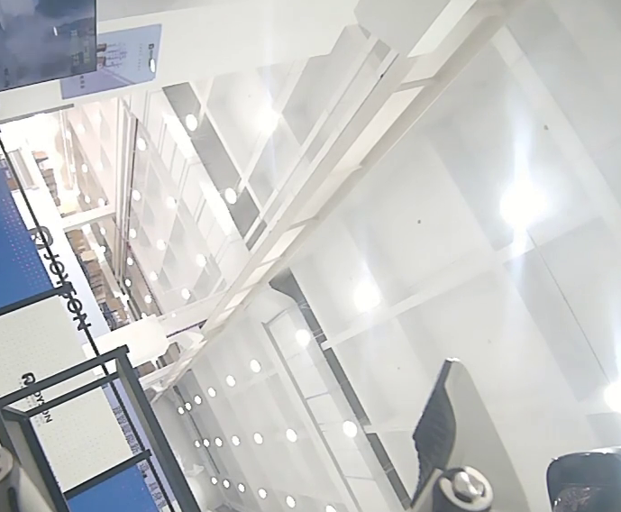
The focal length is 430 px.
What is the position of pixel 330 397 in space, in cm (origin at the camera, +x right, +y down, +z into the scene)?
(31.3, 201.9, 611.5)

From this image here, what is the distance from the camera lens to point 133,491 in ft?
8.575

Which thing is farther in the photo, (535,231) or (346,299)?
(346,299)

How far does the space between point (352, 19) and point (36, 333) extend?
4.284 metres

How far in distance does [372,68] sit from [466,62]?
0.966 metres

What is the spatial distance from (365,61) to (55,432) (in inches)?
196.12

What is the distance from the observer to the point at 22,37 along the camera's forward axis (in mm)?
2455

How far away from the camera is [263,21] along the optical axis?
4.196 metres

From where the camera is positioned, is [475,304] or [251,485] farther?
[251,485]

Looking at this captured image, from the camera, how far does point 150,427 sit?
3.360 ft

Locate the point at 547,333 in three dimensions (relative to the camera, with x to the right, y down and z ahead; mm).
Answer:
(2468, 815, 4852)

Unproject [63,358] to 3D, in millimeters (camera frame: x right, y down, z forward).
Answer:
(-1740, 690, 2759)

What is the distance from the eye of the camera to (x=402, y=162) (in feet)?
19.311

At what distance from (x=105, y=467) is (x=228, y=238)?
13.779ft

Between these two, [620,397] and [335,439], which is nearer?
[620,397]

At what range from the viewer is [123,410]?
2.828 meters

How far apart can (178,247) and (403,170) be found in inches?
137.00

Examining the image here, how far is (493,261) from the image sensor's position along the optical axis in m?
5.106

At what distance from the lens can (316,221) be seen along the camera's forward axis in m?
6.427

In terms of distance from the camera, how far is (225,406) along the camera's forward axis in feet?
22.248

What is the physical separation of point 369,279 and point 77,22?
429.9cm
